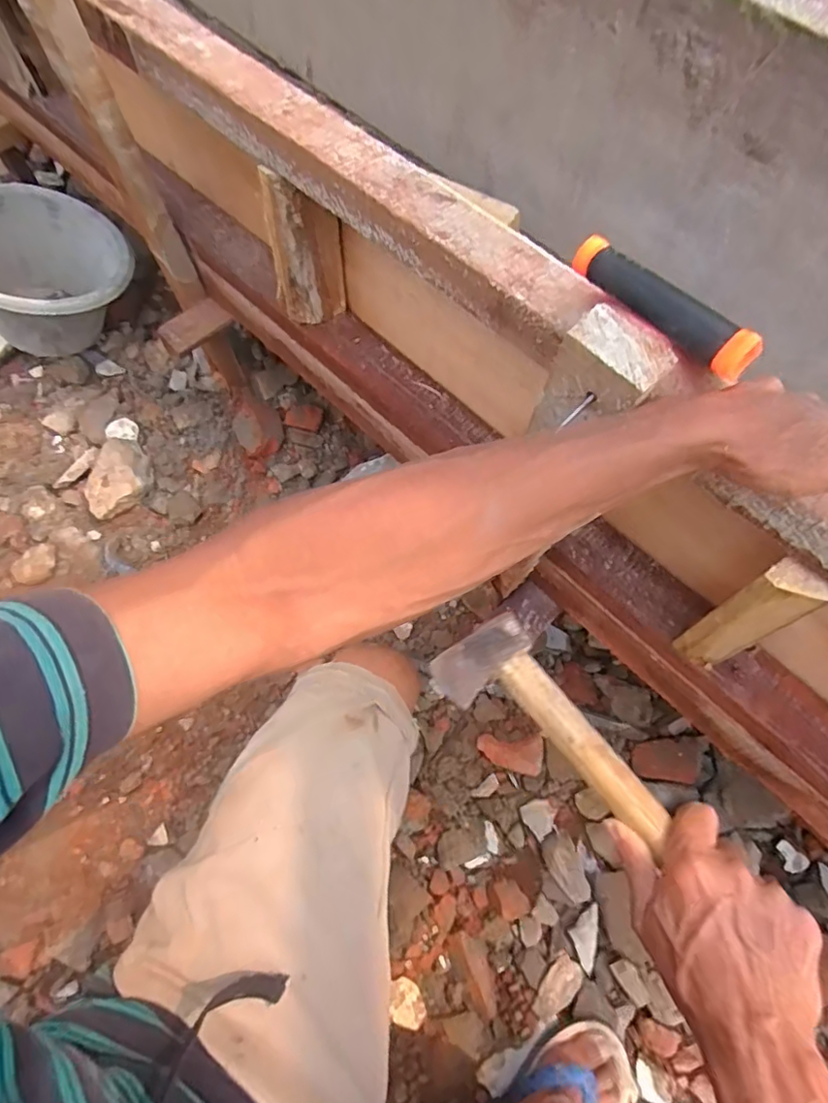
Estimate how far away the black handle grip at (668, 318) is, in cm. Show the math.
Edge pixels: (574, 255), (750, 365)
Actual span ≈ 11.9 cm
Span in pixels = √((750 − 574)² + (365 − 255)²) = 208 px
Focal length ≈ 580 px
Distance = focal length × actual span / span in pixels = 580 × 11.9 / 208 = 33.2 cm
